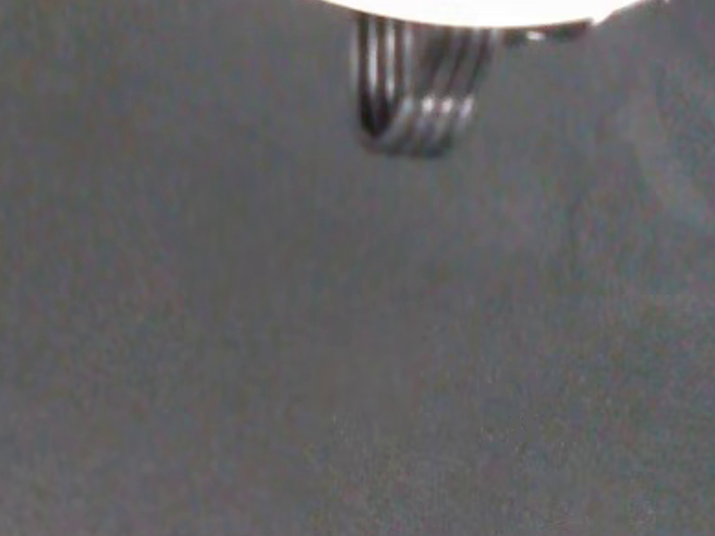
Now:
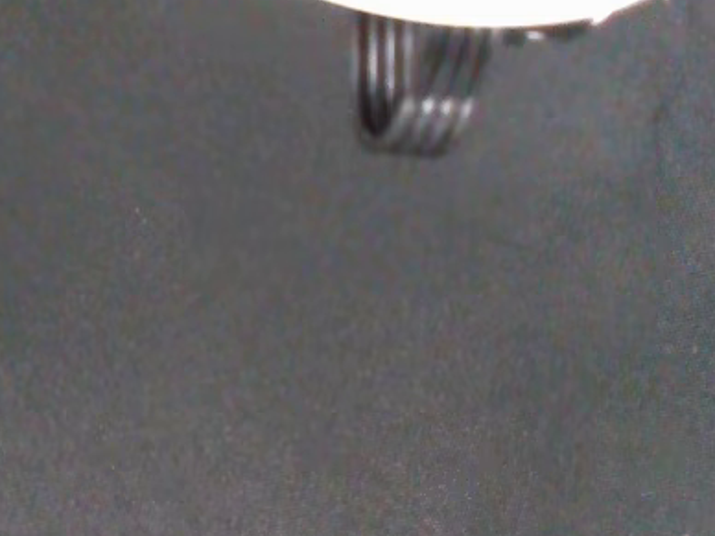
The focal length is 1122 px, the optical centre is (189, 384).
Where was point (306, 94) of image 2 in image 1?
[282, 187]
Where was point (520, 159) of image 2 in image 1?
[459, 242]
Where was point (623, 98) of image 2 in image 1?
[544, 193]
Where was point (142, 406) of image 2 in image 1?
[143, 445]
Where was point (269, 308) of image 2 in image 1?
[251, 363]
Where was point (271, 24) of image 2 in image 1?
[253, 131]
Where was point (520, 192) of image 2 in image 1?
[460, 269]
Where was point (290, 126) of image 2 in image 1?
[268, 213]
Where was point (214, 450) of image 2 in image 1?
[204, 483]
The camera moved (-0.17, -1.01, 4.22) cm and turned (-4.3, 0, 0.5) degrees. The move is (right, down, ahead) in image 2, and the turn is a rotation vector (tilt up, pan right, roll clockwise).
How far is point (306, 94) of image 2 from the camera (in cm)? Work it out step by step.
Match in image 1: (282, 187)
Lens distortion: small
Corrected for the turn = (282, 187) rotated by (4.3, 0, -0.5) degrees = (281, 98)
Shift in x = 281 - 306 = -25 px
Pixels from centre = 281 - 189 = 92 px
Depth = (focal length * move right - pixels from centre * move ahead) / shift = (1122 * (-0.17) - 92 * 4.22) / (-25) = (-190.74 - 388.24) / (-25) = -578.98 / (-25) = 23.2 cm
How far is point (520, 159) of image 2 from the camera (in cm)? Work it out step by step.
Match in image 1: (459, 242)
Lens distortion: small
Corrected for the turn = (459, 242) rotated by (4.3, 0, -0.5) degrees = (461, 153)
Shift in x = 461 - 520 = -59 px
Pixels from centre = 461 - 189 = 272 px
Depth = (focal length * move right - pixels from centre * move ahead) / shift = (1122 * (-0.17) - 272 * 4.22) / (-59) = (-190.74 - 1147.84) / (-59) = -1338.58 / (-59) = 22.7 cm
